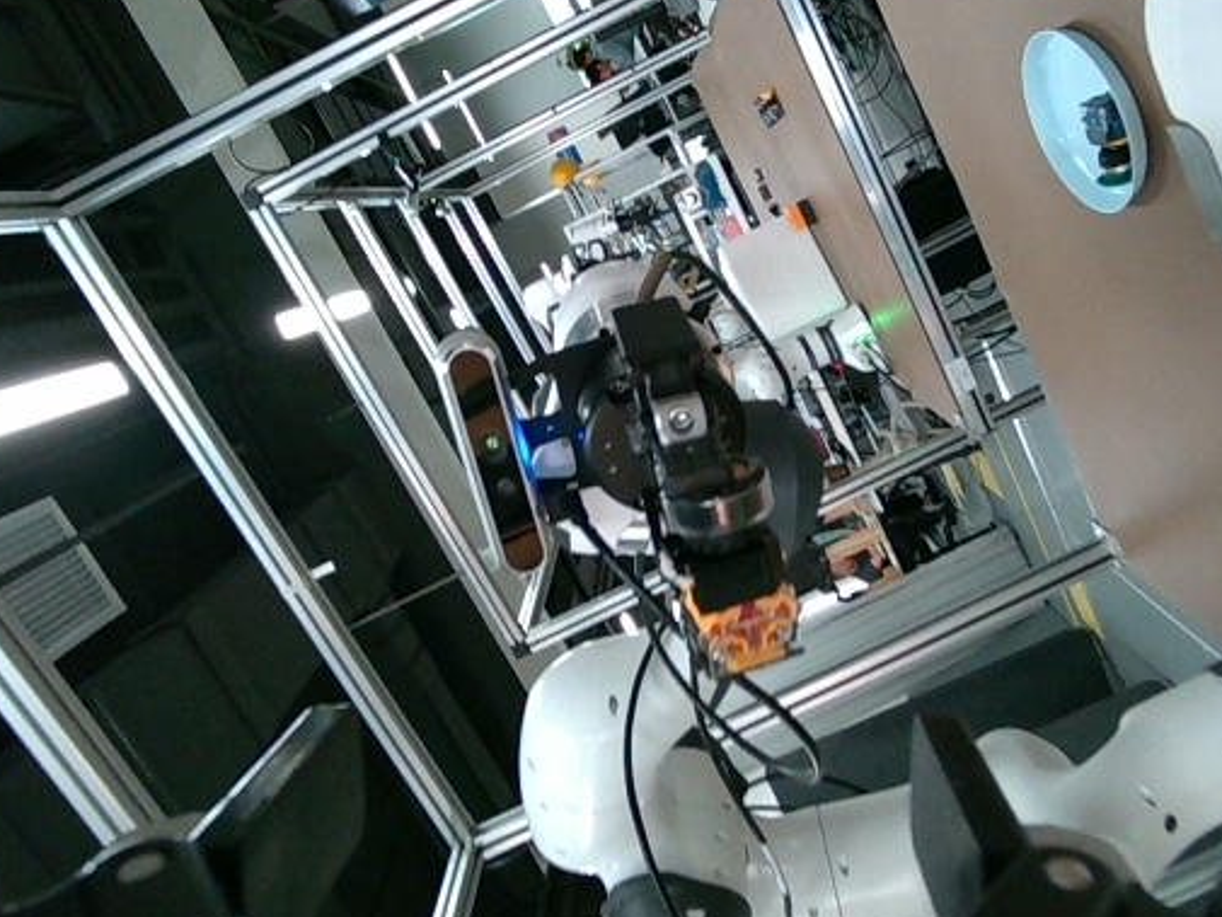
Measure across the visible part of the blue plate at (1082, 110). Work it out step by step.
True size ≈ 17.9 cm
Opposite edges: (1043, 33), (1129, 204)
Size in pixels = √((1129 − 1043)² + (204 − 33)²) = 191 px
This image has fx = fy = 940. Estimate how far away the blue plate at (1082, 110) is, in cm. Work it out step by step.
Depth = focal length × true size ÷ size in pixels = 940 × 17.9 ÷ 191 = 88.1 cm
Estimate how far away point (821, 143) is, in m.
2.233
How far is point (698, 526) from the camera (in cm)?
30.1
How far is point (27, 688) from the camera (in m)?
0.876
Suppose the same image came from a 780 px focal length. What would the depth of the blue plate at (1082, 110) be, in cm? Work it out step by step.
Depth = focal length × true size ÷ size in pixels = 780 × 17.9 ÷ 191 = 73.1 cm
